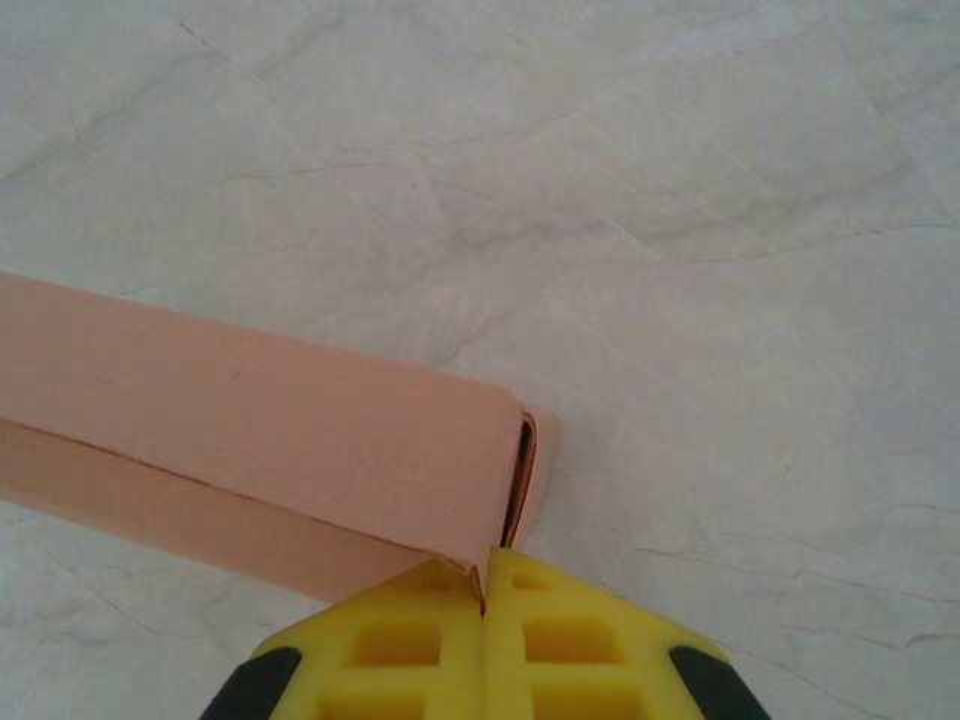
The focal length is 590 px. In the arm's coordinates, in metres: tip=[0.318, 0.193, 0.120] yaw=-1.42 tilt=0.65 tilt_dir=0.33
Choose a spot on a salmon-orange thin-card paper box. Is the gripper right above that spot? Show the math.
Salmon-orange thin-card paper box: pixel (357, 441)
Going straight down, the gripper lands at: (525, 525)
Offset right in the picture ≈ -0.017 m
Offset up in the picture ≈ 0.023 m
Picture right, in the arm's axes = (cos(yaw), sin(yaw)) = (cos(-1.42), sin(-1.42)) = (0.150, -0.989)
Picture up, in the arm's axes = (-sin(yaw), cos(yaw)) = (0.989, 0.150)
Move = offset right * picture right + offset up * picture up = -0.017 * (0.150, -0.989) + 0.023 * (0.989, 0.150) = (0.020, 0.020) m
Target = tip + move = (0.318, 0.193) + (0.020, 0.020) = (0.338, 0.213) m
Distance to move = sqrt(0.020^2 + 0.020^2) = 0.028 m
Lined up (within 0.02 m)? 0.028 >= 0.02, so no
